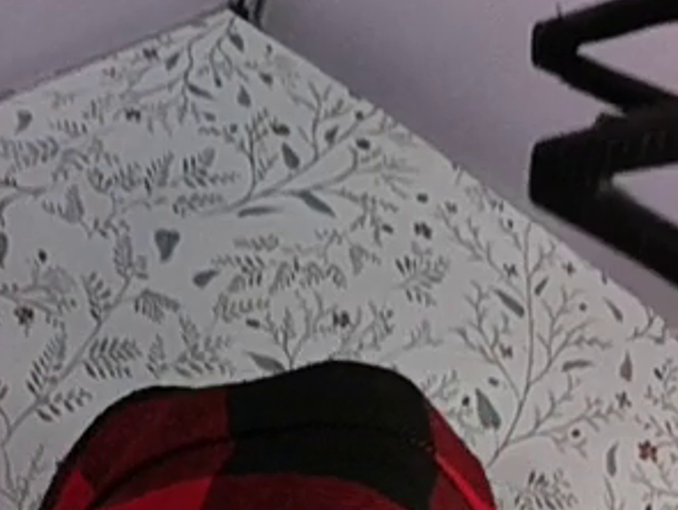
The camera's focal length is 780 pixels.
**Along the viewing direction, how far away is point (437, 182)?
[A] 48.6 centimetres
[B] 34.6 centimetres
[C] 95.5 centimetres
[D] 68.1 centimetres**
D

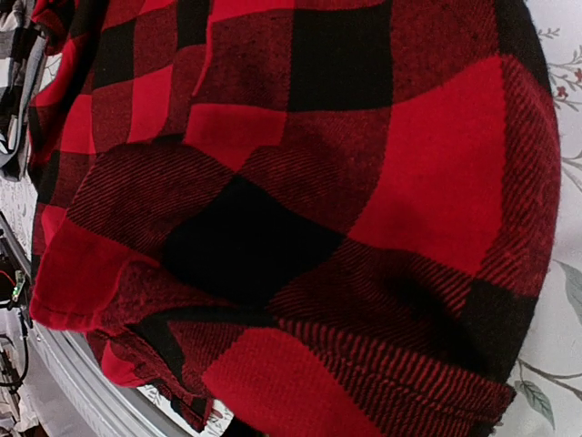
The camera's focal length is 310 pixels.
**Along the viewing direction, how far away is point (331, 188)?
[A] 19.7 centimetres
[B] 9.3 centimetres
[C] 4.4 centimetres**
B

